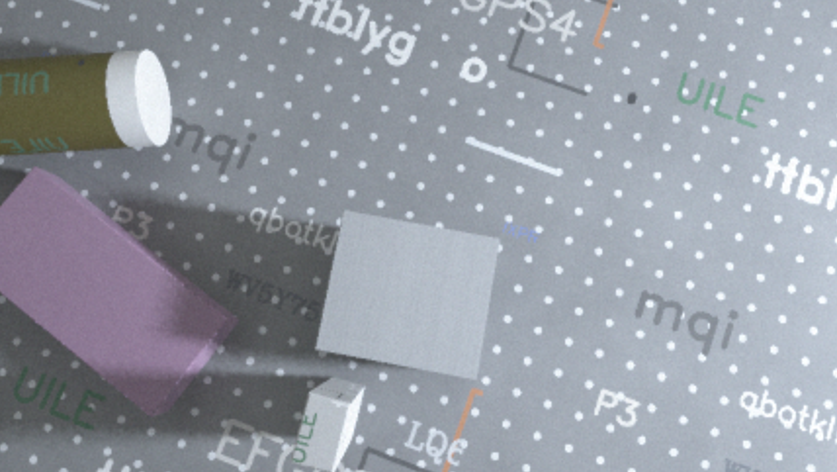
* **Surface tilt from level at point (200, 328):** 0 degrees
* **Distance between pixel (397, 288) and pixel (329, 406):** 0.06 m
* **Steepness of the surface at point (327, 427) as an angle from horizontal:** 0 degrees
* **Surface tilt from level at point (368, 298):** 0 degrees
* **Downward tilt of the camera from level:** 82 degrees
